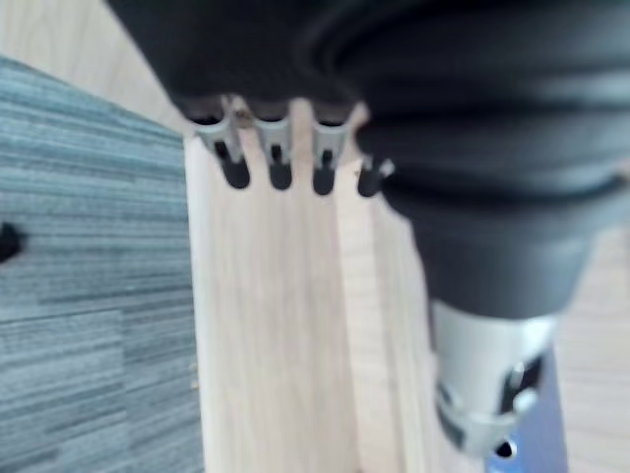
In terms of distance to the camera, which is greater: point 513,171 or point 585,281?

point 585,281

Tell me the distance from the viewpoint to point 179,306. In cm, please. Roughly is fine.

55 centimeters

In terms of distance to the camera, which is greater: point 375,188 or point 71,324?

point 71,324

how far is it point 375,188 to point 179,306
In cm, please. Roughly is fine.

53 centimeters

